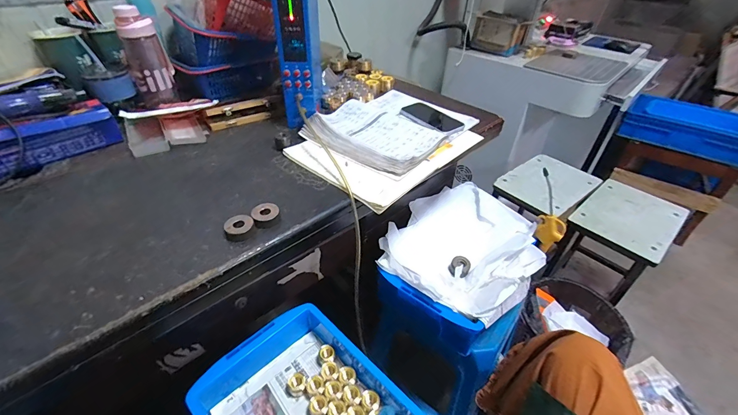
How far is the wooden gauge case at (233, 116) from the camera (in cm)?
75.1
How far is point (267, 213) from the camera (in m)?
0.496
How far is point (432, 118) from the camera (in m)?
0.770
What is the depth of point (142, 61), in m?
0.686
